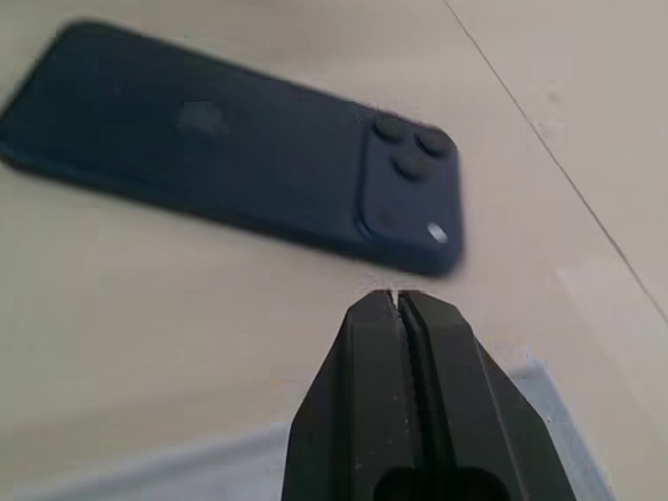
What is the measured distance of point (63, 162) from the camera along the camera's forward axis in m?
0.165

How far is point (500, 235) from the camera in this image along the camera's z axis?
214mm

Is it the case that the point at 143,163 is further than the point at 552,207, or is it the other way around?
the point at 552,207

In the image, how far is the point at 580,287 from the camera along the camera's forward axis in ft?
0.689

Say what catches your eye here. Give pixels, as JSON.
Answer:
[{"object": "phone", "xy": [223, 146]}]

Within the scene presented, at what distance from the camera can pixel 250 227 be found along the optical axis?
0.177 m

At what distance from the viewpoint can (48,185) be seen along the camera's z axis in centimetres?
16.7

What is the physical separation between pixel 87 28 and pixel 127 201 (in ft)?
0.252

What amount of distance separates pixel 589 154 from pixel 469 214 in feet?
0.323

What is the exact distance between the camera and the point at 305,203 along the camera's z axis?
0.602ft

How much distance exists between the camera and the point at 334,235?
0.179 m

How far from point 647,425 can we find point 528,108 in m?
0.167

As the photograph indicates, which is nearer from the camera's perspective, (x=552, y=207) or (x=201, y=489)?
(x=201, y=489)

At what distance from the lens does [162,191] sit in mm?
169

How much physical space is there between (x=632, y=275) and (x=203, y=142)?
185 millimetres

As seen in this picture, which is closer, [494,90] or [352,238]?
[352,238]

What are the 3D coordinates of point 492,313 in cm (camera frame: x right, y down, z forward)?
(5.7, 2.3, 18.9)

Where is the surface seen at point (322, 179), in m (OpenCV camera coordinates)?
(-0.004, -0.025, 0.192)
